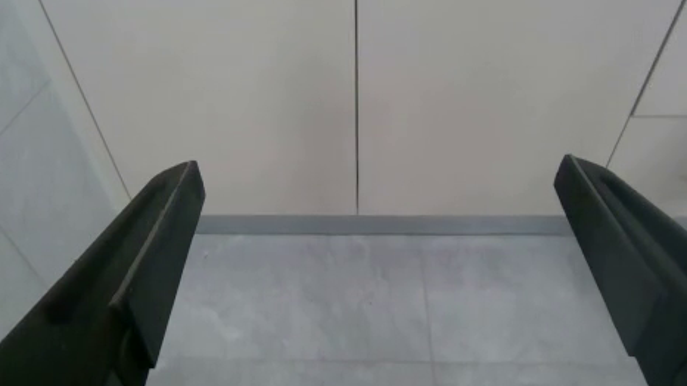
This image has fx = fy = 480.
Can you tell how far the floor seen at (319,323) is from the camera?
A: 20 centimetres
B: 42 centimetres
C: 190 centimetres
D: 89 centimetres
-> D
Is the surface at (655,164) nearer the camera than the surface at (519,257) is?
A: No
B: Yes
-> B
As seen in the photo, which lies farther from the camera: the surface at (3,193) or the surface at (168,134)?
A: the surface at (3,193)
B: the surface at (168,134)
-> B
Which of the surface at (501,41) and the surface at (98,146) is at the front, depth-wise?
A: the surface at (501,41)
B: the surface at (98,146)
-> A
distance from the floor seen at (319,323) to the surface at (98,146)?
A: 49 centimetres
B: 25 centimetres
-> A
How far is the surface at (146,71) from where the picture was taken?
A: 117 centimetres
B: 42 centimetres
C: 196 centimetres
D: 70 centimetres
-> D
